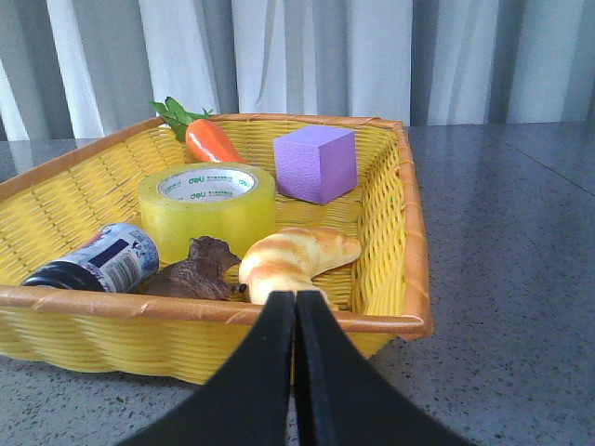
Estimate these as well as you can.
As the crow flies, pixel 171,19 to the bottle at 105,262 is 502 mm.
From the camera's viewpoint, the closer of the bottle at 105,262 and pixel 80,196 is the bottle at 105,262.
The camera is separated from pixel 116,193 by 427 mm.
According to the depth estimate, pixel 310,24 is 677 mm from the camera.
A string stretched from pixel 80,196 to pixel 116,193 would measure 45 mm.
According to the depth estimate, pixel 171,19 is 667 mm from the camera.
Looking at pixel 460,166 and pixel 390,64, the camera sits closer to pixel 460,166.
